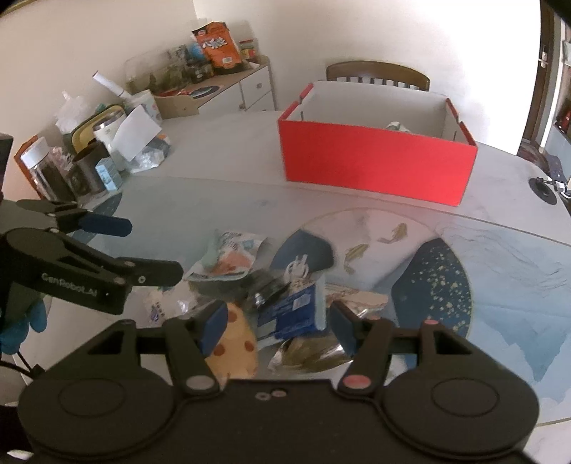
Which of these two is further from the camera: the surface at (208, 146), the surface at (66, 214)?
the surface at (208, 146)
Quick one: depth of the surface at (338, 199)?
approx. 0.38 m
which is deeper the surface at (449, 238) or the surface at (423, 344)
the surface at (449, 238)
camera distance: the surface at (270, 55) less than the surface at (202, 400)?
no
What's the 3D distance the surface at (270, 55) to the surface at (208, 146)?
approx. 0.84 m
